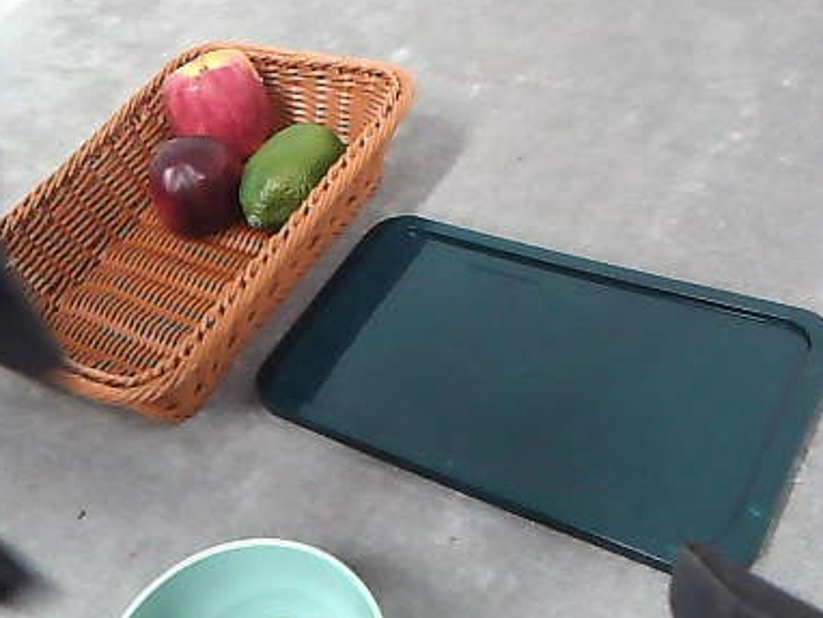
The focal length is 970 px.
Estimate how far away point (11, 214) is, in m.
0.60
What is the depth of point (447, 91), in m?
0.70
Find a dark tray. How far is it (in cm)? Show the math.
Location: (554, 377)
Edges: (327, 282), (797, 464)
Size in pixels = sqrt((797 - 327)**2 + (464 - 282)**2) = 504 px
True size ~ 27.1 cm
Distance = focal length * true size / size in pixels = 970 * 27.1 / 504 = 52.2 cm
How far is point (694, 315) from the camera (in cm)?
50.8
